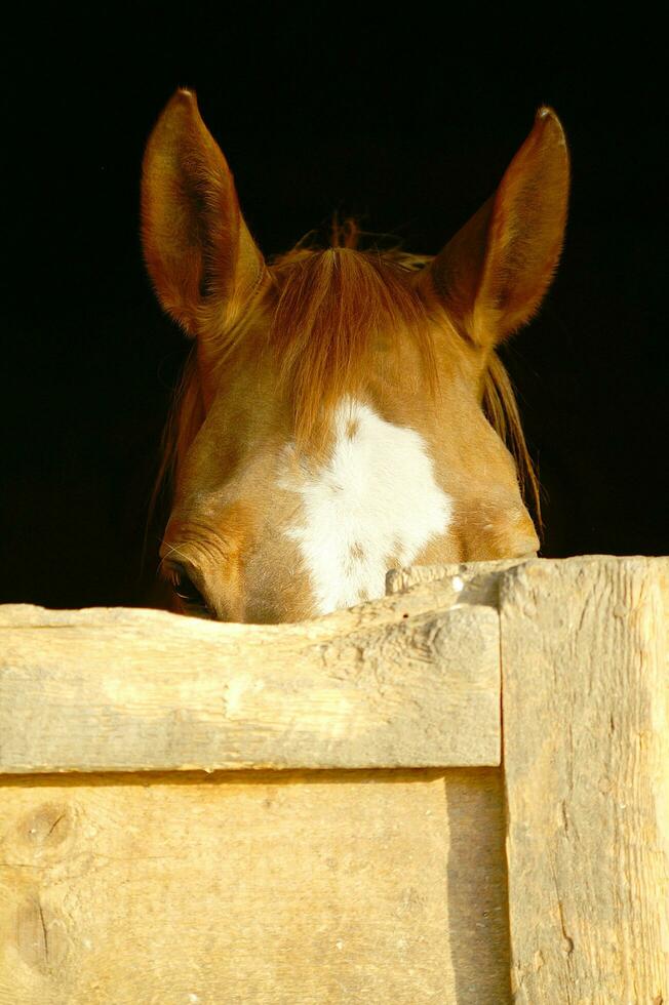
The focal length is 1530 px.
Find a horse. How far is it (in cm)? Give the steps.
Location: (339, 385)
Edge pixels: (281, 618), (540, 110)
Size in pixels = √((540 - 281)² + (618 - 110)²) = 570 px
Physical size ≈ 38.0 cm
Distance = focal length × physical size / size in pixels = 1530 × 38.0 / 570 = 102.0 cm
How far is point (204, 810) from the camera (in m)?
0.712
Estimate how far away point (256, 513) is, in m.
0.933
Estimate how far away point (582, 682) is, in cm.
69.8
